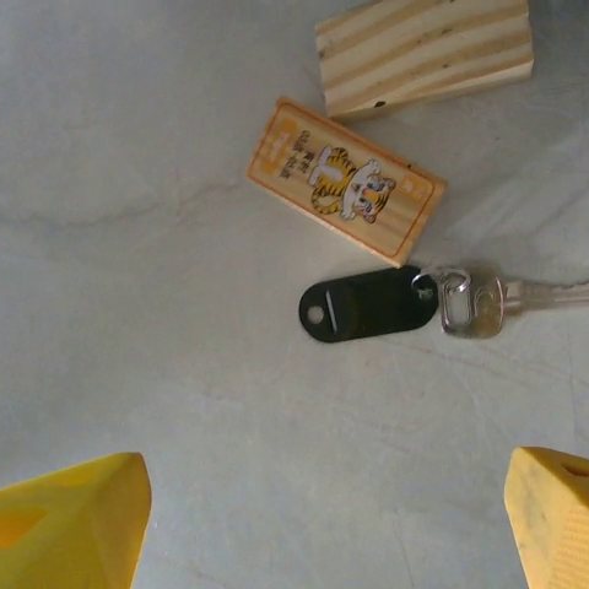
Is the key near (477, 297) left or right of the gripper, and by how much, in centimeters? About 5.0 cm to the right, I think.
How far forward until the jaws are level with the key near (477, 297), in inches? 2.8 in in the pointing direction.
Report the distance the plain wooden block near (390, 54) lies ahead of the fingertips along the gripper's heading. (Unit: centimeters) About 8.9 cm.
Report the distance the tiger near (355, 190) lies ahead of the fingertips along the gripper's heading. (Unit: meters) 0.079 m from the fingertips.
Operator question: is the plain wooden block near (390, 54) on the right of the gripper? Yes.
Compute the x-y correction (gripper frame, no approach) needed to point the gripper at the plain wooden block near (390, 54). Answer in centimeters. Go 1.9 cm to the right and 7.4 cm up.
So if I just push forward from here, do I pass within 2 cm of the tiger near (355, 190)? No.
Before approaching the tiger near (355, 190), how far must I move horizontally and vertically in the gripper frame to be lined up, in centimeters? Aligning the claw with the tiger near (355, 190) in gripper coordinates takes 0.9 cm to the right and 3.6 cm up.
